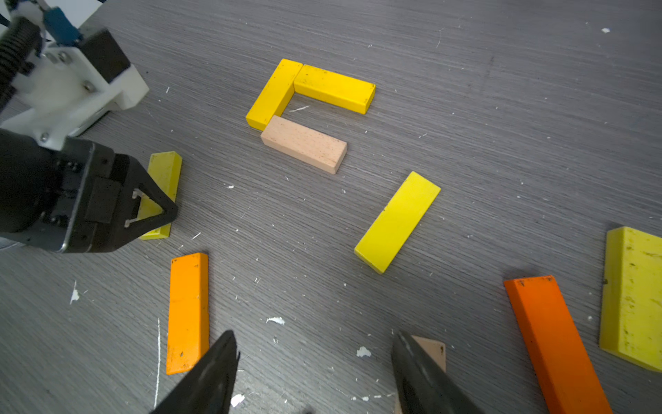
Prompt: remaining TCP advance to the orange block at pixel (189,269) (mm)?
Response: It's 101 millimeters.

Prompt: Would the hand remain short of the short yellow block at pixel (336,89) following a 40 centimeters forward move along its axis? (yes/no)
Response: no

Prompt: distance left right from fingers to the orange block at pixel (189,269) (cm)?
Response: For the orange block at pixel (189,269): 11.9 centimeters left.

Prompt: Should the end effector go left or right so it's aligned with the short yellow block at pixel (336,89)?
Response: Confirmed: right.

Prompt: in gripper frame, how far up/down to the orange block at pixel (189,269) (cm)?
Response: The gripper's vertical error to the orange block at pixel (189,269), expressed in its own frame, is 5.1 centimeters down.

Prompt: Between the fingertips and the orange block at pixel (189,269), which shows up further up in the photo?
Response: The orange block at pixel (189,269) is further up in the photo.

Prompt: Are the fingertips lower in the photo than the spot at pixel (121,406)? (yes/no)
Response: No.

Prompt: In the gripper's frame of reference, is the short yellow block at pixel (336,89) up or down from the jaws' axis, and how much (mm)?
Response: The up/down move of the end effector in its own frame that lines it up with the short yellow block at pixel (336,89) is 83 millimeters up.

